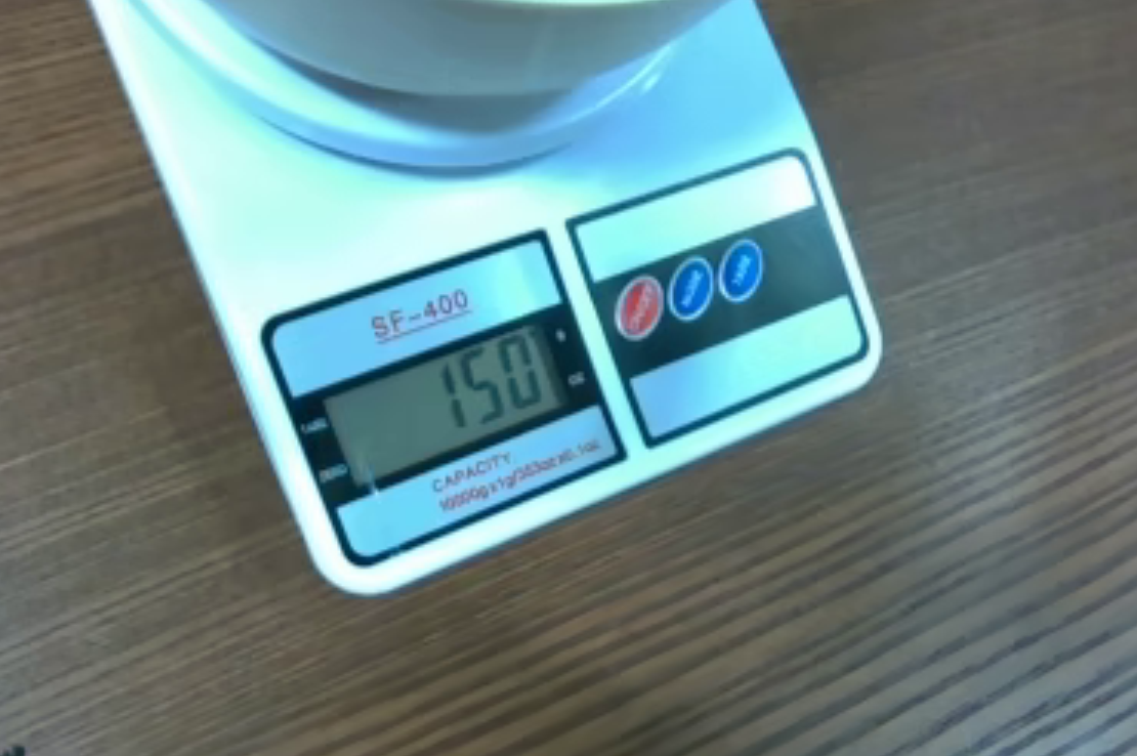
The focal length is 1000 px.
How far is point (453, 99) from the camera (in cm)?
20.0
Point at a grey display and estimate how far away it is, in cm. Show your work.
Position in the image: (471, 391)
Edges: (338, 445), (551, 364)
Size in pixels = √((551 - 338)² + (445 - 364)²) = 228 px
Real size ≈ 5.0 cm
Depth = focal length · real size / size in pixels = 1000 · 5.0 / 228 = 21.9 cm
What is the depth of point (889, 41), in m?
0.286
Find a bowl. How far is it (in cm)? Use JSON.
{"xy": [416, 32], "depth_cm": 15.3}
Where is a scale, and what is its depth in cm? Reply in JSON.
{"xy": [539, 296], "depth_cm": 22.4}
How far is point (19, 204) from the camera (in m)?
0.217
